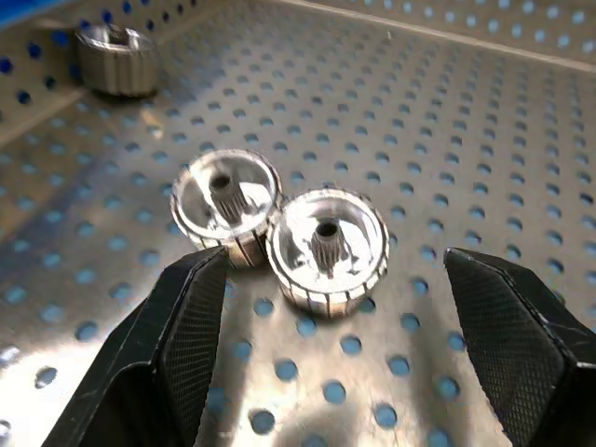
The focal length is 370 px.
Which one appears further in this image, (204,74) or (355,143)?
(204,74)

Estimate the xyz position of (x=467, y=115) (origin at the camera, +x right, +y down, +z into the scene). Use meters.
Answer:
(0.093, -0.059, 0.196)

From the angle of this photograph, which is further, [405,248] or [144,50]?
[144,50]

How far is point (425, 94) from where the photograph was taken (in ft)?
0.685

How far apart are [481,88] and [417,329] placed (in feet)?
0.550

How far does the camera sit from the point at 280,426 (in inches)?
3.80

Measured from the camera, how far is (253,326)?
11.5cm

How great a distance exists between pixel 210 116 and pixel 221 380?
0.129m

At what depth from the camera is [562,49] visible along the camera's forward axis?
0.244m

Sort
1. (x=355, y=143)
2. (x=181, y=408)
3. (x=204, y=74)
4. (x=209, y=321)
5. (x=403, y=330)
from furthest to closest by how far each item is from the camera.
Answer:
(x=204, y=74)
(x=355, y=143)
(x=403, y=330)
(x=209, y=321)
(x=181, y=408)

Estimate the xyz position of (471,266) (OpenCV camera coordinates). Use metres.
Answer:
(0.044, 0.010, 0.090)

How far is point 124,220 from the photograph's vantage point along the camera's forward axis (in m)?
0.139

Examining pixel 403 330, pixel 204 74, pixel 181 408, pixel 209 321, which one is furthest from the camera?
pixel 204 74

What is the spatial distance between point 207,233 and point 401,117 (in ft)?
0.420

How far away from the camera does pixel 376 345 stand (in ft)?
0.367

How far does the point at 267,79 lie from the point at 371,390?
172 mm

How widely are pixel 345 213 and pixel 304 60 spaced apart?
15.0 cm

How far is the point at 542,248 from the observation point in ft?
0.462

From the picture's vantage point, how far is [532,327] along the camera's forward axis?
0.212 ft

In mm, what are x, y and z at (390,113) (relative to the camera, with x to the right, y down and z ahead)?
(51, -59, 194)

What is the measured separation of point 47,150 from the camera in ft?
0.530

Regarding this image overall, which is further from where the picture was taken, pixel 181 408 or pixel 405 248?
pixel 405 248

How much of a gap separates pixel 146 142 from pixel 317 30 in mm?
158
